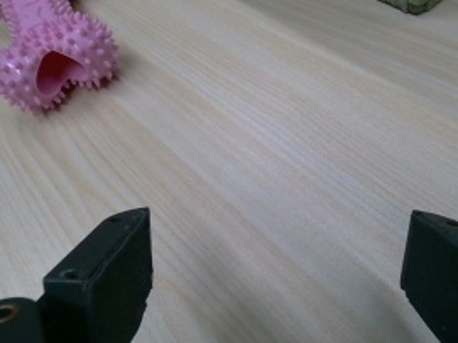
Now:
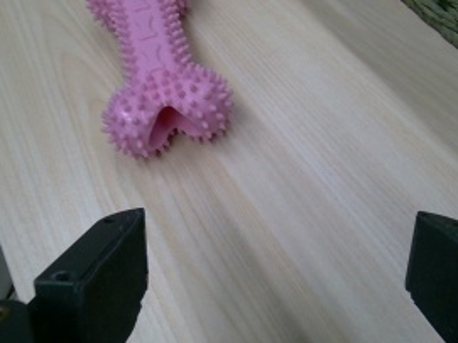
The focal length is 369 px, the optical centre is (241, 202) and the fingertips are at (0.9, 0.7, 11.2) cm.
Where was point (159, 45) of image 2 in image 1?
[40, 7]
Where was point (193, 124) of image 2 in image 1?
[78, 63]
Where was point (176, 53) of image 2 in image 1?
[55, 7]
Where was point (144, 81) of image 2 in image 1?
[25, 34]
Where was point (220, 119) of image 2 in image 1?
[102, 55]
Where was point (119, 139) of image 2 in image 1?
[7, 88]
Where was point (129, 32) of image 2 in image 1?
[13, 5]
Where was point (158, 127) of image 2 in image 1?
[46, 75]
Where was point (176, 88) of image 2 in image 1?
[55, 32]
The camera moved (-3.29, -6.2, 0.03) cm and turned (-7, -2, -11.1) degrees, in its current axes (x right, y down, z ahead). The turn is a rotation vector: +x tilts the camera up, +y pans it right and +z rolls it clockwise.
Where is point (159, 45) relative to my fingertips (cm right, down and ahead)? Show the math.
Match in image 1: (40, 7)
Lens distortion: small
Without the rotation = (40, 7) rotated by (7, 2, 11.1) degrees = (89, -88)
Shift in y = -88 - 45 = -133 px
Pixels from centre = -88 - 202 = -290 px
Depth = (focal length × move down - pixels from centre × move ahead) / shift = (369 × (-6.2) - (-290) × 0.03) / (-133) = (-2287.8 - (-8.7)) / (-133) = -2279.1 / (-133) = 17.1 cm
Right of the camera = (x - centre x) × depth / focal length = (159 - 241) × 17.1 / 369 = -3.8 cm
Down from the camera = (y - centre y) × depth / focal length = (45 - 202) × 17.1 / 369 = -7.3 cm
From the fingertips = (right, down, depth) - fingertips = (-3.8, -7.3, 17.1) - (0.9, 0.7, 11.2) = (-4.7, -8.0, 5.9) cm
If I closed now, would that point be between the fingertips? no
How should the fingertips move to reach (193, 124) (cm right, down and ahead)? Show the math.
Match in image 1: (78, 63)
Lens distortion: small
Without the rotation = (78, 63) rotated by (7, 2, 11.1) degrees = (119, -18)
Shift in y = -18 - 124 = -142 px
Pixels from centre = -18 - 202 = -220 px
Depth = (focal length × move down - pixels from centre × move ahead) / shift = (369 × (-6.2) - (-220) × 0.03) / (-142) = (-2287.8 - (-6.6)) / (-142) = -2281.2 / (-142) = 16.1 cm
Right of the camera = (x - centre x) × depth / focal length = (193 - 241) × 16.1 / 369 = -2.1 cm
Down from the camera = (y - centre y) × depth / focal length = (124 - 202) × 16.1 / 369 = -3.4 cm
From the fingertips = (right, down, depth) - fingertips = (-2.1, -3.4, 16.1) - (0.9, 0.7, 11.2) = (-3.0, -4.1, 4.9) cm
If I closed now, would that point be between the fingertips? no
